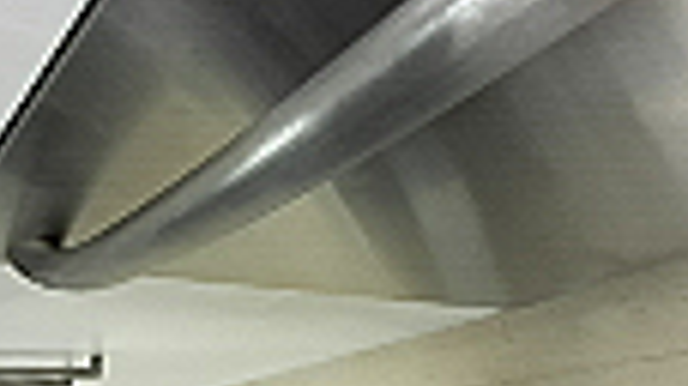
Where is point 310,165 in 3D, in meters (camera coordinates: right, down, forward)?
(-0.010, -0.008, 0.171)

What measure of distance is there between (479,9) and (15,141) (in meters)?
0.199

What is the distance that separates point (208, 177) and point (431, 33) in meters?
0.094

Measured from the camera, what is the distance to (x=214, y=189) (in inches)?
7.45

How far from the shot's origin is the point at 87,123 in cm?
22.7

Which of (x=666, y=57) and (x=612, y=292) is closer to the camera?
(x=666, y=57)

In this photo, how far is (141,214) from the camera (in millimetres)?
223

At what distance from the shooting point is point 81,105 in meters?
0.215

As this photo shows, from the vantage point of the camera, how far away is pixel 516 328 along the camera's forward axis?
90.0 cm

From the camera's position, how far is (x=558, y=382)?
83.2 centimetres

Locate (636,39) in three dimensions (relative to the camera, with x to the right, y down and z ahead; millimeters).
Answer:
(125, -66, 235)

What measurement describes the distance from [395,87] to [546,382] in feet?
2.715

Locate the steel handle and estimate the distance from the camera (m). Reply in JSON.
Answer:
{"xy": [340, 117], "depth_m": 0.158}

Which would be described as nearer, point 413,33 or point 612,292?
point 413,33

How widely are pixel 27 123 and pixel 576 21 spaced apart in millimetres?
204

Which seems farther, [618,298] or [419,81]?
[618,298]

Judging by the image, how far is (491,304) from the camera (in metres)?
0.714

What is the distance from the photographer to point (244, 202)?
18.7 cm
